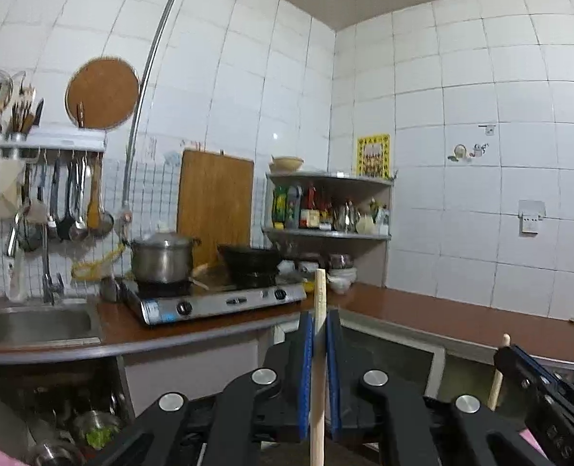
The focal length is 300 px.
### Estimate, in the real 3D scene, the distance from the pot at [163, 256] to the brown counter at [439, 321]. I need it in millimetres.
1097

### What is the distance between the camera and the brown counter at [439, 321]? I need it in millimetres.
1064

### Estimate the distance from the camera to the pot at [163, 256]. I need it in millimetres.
979

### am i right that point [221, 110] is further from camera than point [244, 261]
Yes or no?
yes

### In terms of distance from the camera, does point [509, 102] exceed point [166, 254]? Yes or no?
yes

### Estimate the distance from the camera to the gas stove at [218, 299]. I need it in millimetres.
1012

